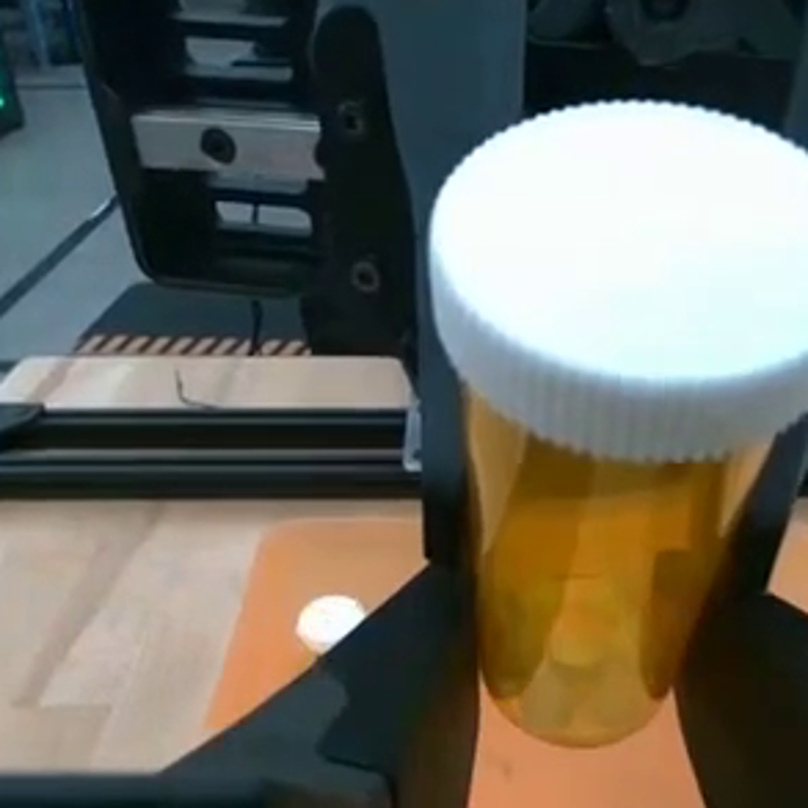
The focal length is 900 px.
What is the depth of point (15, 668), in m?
0.411
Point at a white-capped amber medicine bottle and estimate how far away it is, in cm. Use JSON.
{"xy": [649, 255], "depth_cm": 5.1}
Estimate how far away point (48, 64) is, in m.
5.054
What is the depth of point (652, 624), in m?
0.074
